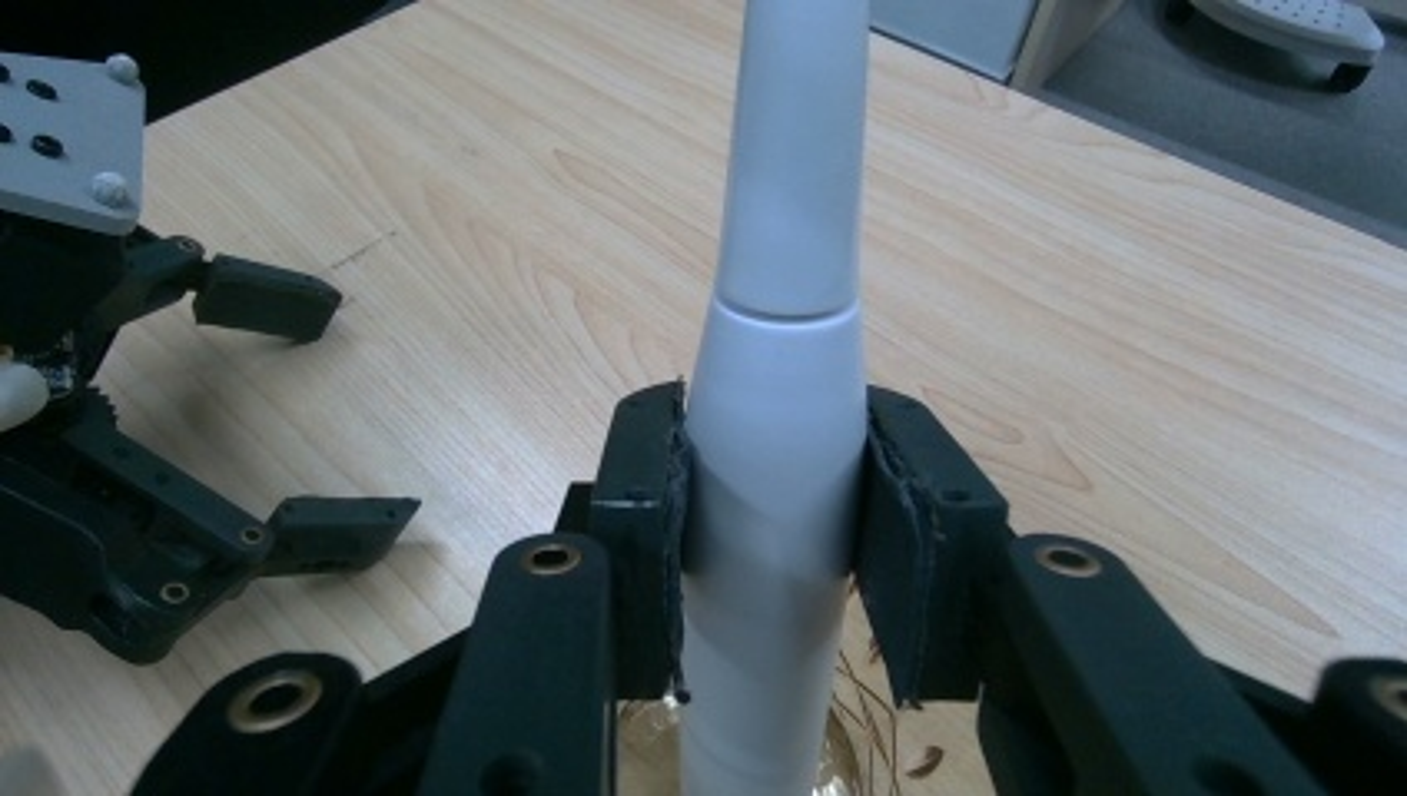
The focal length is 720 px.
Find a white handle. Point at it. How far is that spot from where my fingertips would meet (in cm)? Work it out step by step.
Where the fingertips would meet: at (759, 439), depth ≈ 11.2 cm
White handle: at (781, 333), depth ≈ 8.1 cm
Ahead = object depth − fingertip depth = 8.1 − 11.2 = -3.1 cm
Right of the fingertips ≈ 0.0 cm
Down from the fingertips ≈ -1.4 cm
Straight-line distance = √(ahead² + right² + down²) = √((-3.1)² + 0.0² + (-1.4)²) = 3.4 cm
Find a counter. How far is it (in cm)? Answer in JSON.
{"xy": [1076, 300], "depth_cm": 27.4}
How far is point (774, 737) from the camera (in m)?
0.106
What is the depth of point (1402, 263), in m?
0.286
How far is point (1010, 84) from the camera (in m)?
1.277
